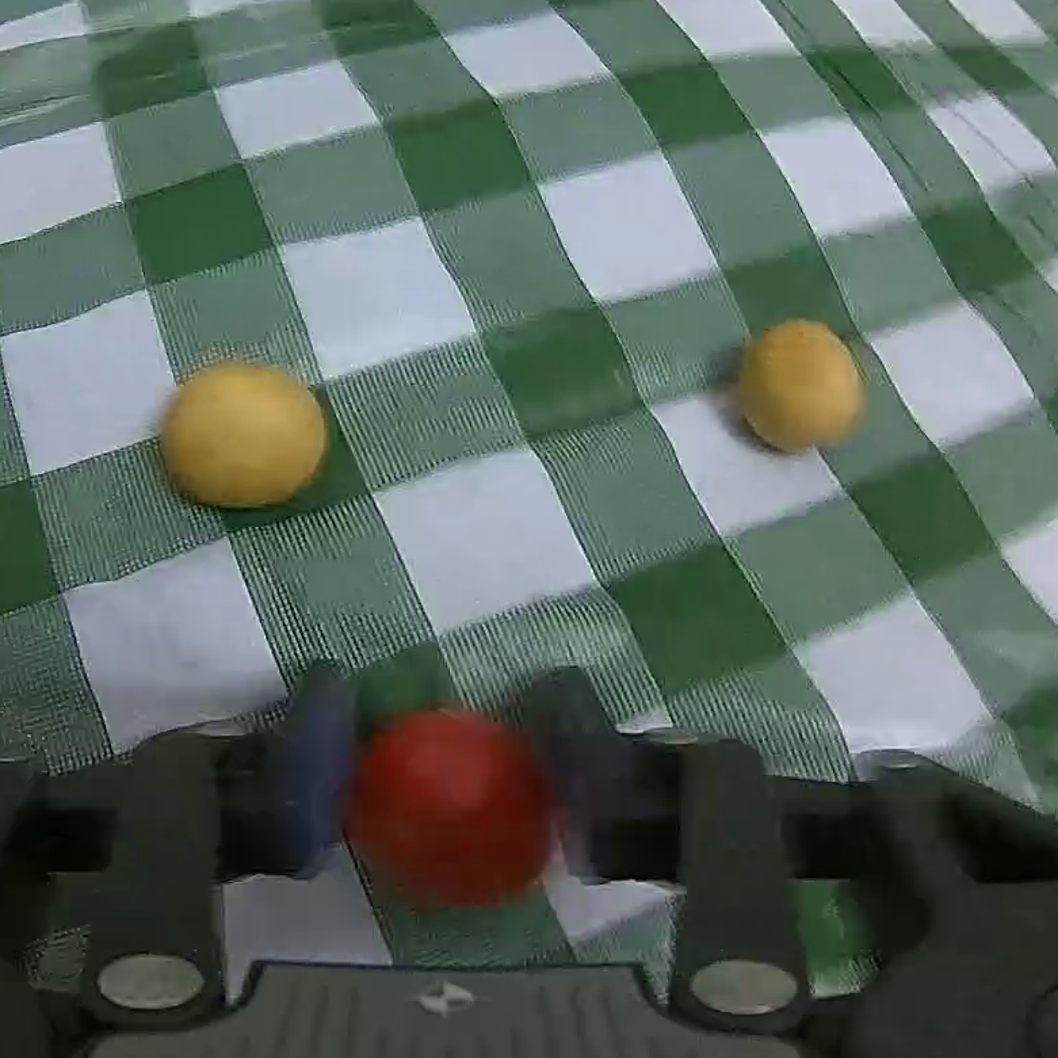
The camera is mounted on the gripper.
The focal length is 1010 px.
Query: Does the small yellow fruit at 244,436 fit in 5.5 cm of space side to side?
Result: Yes
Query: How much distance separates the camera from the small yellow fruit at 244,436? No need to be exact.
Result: 7 in
